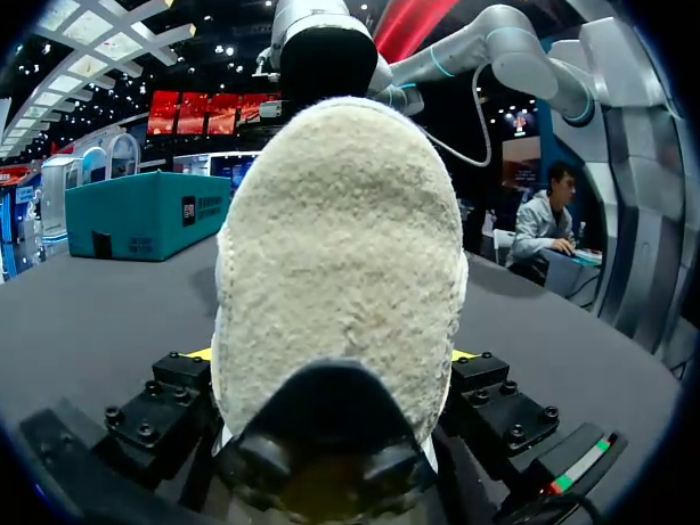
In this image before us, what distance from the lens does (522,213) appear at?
46.03 inches

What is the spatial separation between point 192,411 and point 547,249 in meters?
1.368

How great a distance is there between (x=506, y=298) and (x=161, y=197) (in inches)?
19.96

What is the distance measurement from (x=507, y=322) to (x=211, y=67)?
6.999 metres

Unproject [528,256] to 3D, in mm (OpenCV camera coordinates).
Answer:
(1024, -25, 1106)

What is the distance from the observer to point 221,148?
4.777 m

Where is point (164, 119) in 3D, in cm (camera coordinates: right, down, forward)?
(-452.5, -352.8, 380.3)

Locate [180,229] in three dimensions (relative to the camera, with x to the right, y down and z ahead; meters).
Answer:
(-0.297, -0.057, 0.346)

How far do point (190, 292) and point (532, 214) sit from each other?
1.582 metres

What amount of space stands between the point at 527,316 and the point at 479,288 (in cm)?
8.8

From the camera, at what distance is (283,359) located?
2.00 inches

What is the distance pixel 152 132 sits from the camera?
377.2 centimetres

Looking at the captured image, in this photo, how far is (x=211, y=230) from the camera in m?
0.490

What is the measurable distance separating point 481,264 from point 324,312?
0.444 metres

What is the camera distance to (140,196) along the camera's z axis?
0.833 feet

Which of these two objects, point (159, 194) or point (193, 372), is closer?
point (193, 372)

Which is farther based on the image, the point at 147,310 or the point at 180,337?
the point at 147,310

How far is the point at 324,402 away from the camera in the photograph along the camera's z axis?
0.048 m

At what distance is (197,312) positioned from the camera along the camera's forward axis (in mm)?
184

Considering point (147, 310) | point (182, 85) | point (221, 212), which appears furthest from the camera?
point (182, 85)

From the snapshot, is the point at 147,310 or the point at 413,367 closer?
the point at 413,367

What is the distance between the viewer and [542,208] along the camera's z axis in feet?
3.587

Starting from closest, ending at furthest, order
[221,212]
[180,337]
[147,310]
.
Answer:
[180,337] → [147,310] → [221,212]
